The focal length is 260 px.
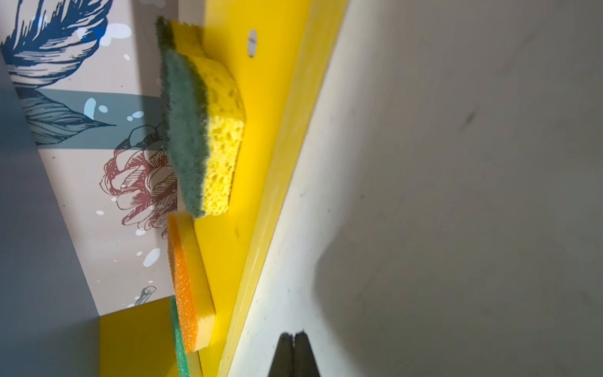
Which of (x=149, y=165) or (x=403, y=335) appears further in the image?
(x=149, y=165)

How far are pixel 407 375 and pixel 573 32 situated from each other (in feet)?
0.249

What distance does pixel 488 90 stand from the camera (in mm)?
49

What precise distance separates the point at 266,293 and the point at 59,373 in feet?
0.805

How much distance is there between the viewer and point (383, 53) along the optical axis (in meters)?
0.066

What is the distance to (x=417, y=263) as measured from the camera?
65 millimetres

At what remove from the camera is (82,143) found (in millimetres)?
366

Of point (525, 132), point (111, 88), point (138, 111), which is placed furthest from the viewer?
point (138, 111)

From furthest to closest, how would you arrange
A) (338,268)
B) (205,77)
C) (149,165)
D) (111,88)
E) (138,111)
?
(149,165) > (138,111) > (111,88) > (205,77) > (338,268)

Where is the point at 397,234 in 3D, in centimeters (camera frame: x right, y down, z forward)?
(2.5, 1.1, 6.8)

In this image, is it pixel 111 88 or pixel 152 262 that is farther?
pixel 152 262

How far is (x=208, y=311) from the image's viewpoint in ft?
0.686

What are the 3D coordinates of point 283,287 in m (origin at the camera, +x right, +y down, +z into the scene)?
(-0.009, 0.046, 0.127)

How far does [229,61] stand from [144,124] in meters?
0.332

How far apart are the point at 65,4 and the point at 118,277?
1.659 feet

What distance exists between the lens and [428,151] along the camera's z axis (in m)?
0.059

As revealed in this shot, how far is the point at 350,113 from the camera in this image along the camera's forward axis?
0.255 feet

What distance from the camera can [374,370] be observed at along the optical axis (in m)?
0.080

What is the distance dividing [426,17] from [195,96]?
0.293 feet

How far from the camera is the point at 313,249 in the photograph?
10.3cm

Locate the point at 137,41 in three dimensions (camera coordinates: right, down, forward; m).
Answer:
(-0.201, -0.168, 0.318)

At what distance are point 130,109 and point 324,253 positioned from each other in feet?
1.272

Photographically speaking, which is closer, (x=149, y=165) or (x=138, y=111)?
(x=138, y=111)
